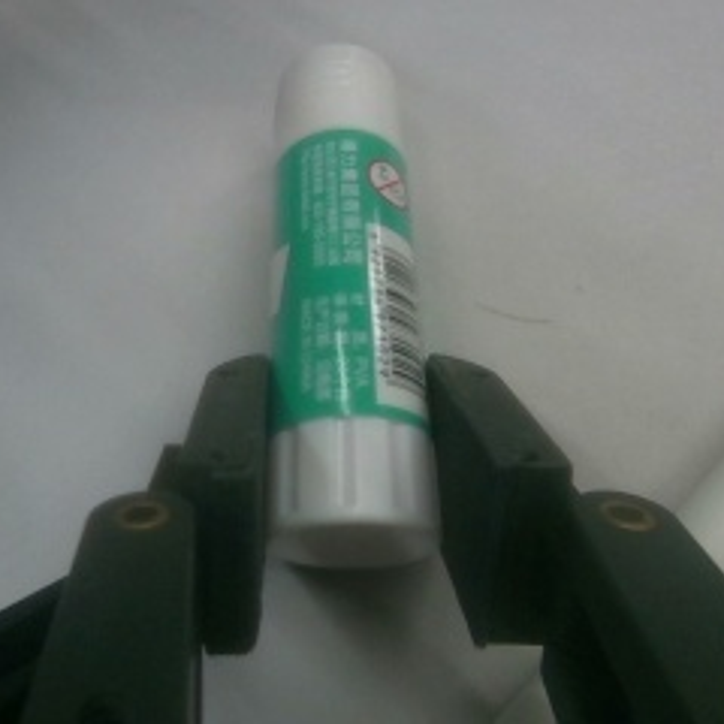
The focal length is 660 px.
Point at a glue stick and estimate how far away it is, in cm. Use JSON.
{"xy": [354, 490], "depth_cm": 7.1}
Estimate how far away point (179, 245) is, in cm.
13.6
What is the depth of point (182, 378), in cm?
12.1
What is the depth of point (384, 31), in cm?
16.7
